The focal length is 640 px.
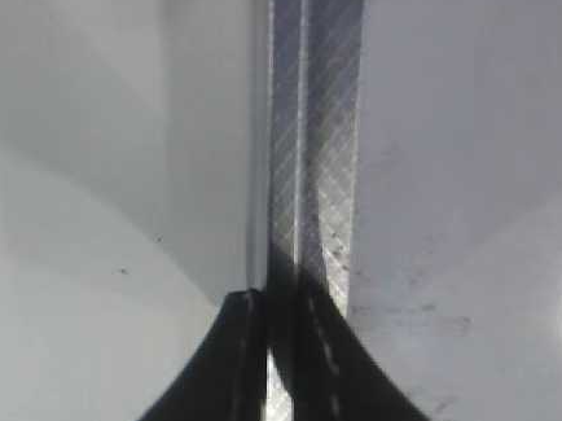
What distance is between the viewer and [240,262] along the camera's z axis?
12.9cm

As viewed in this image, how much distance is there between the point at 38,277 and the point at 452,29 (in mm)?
89

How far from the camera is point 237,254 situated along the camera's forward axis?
0.128 m

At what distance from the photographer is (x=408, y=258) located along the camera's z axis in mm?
129

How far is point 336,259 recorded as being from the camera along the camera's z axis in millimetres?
125

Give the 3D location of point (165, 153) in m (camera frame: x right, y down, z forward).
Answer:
(-0.021, -0.011, 0.117)

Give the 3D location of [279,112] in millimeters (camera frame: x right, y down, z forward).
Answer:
(0, -18, 114)

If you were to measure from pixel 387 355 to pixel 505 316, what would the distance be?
1.04 inches

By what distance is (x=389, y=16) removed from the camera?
0.356ft

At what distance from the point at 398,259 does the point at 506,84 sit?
0.039 metres

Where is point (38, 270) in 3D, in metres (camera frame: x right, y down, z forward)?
(-0.046, 0.011, 0.122)

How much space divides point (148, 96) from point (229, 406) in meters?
0.057

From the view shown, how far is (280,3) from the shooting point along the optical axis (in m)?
0.107

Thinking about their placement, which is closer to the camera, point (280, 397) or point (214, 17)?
point (214, 17)

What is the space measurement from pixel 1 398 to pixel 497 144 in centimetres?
11.0

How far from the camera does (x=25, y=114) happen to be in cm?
10.9

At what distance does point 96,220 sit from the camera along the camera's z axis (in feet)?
0.393

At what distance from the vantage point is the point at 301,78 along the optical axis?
0.111 m

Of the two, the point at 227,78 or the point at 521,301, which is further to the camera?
the point at 521,301

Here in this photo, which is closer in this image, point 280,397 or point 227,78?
point 227,78
